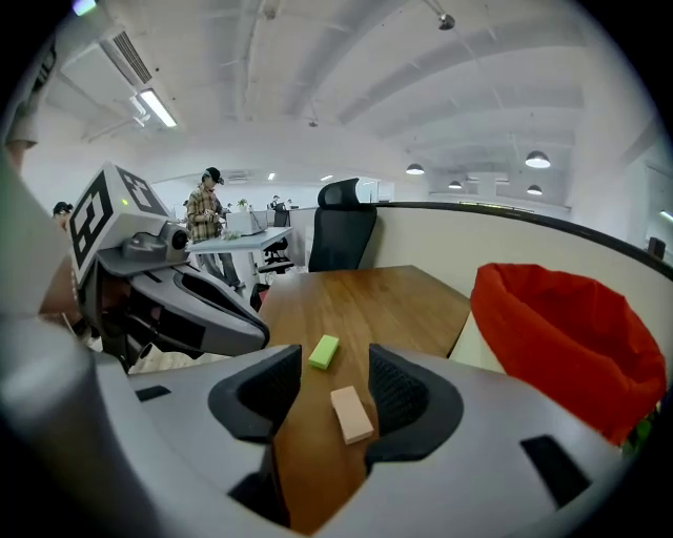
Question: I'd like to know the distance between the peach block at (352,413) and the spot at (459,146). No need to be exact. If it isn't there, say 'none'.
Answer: Roughly 5.93 m.

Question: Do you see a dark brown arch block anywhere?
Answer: No

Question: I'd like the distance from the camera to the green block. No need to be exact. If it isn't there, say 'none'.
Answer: Depth: 0.25 m.

